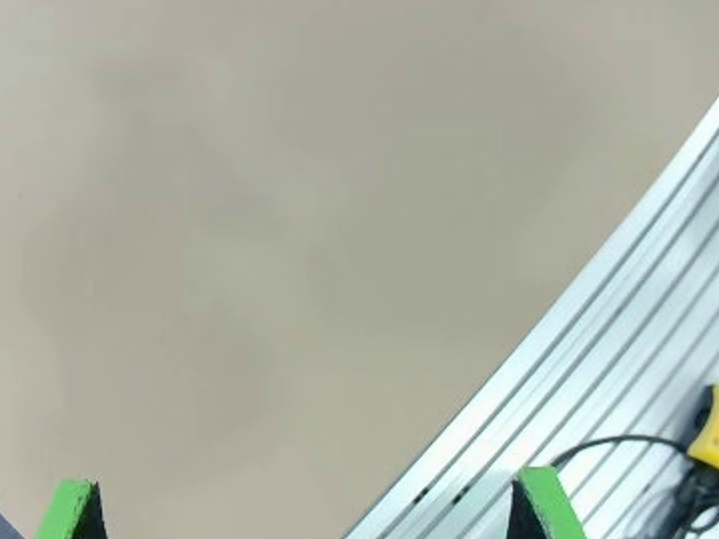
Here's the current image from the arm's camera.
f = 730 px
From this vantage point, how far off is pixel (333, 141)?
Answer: 59.3 cm
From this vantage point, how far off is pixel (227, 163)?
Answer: 59.2 cm
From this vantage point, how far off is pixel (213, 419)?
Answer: 57.5 cm
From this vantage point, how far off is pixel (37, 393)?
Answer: 57.7 cm
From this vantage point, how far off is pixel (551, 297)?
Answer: 58.0 cm
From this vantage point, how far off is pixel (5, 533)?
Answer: 144.6 cm
